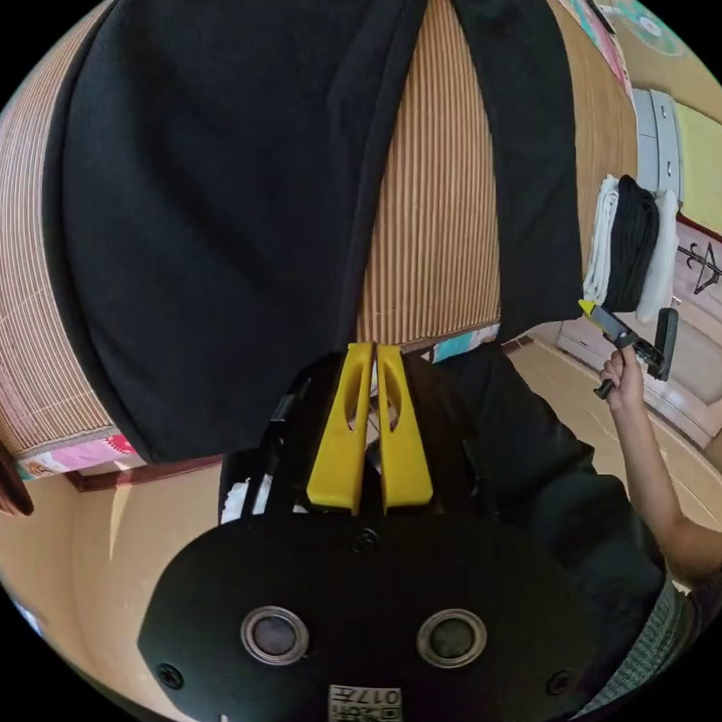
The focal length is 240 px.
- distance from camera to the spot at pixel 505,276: 275 millimetres
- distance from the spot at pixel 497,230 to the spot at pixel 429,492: 297 millimetres
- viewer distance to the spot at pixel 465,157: 202 millimetres
